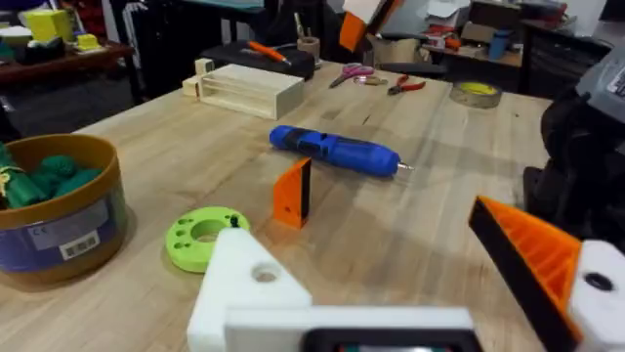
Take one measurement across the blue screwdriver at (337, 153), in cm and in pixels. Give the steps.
Physical size: about 4.5 cm
Endpoints: (334, 165), (342, 136)
Size in pixels = sqrt((342 - 334)^2 + (165 - 136)^2) = 30 px
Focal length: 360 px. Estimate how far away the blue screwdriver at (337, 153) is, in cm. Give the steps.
Depth = focal length * physical size / size in pixels = 360 * 4.5 / 30 = 54.0 cm
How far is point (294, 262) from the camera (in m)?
0.38
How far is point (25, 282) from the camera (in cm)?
32.7
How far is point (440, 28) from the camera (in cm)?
200.3
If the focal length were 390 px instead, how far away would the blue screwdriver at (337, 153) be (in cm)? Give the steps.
Depth = focal length * physical size / size in pixels = 390 * 4.5 / 30 = 58.5 cm
